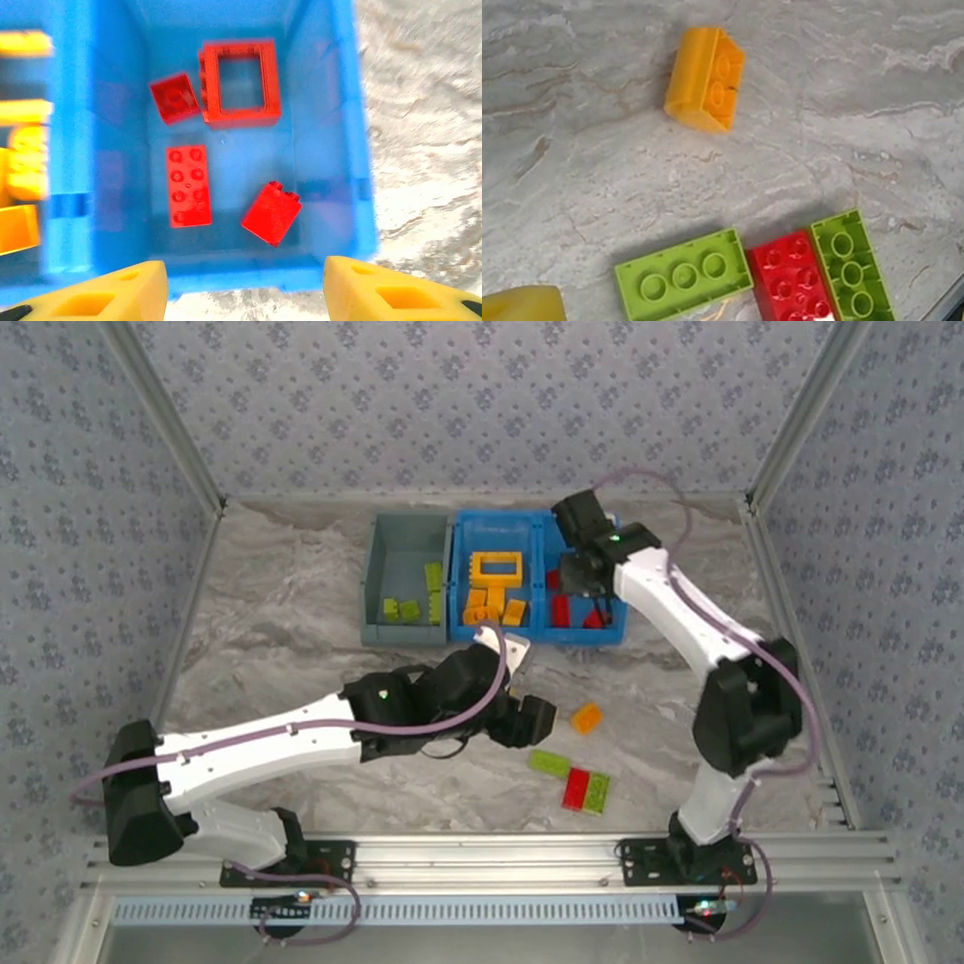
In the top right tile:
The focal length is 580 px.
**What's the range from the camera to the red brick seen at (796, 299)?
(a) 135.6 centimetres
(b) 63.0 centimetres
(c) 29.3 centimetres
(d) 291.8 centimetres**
c

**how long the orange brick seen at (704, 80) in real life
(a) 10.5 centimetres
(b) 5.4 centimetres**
b

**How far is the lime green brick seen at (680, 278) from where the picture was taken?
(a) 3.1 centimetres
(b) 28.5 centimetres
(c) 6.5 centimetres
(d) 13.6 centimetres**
b

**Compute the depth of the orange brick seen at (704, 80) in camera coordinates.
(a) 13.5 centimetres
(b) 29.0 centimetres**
b

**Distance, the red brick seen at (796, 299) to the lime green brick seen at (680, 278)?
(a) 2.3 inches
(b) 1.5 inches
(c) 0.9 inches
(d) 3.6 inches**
a

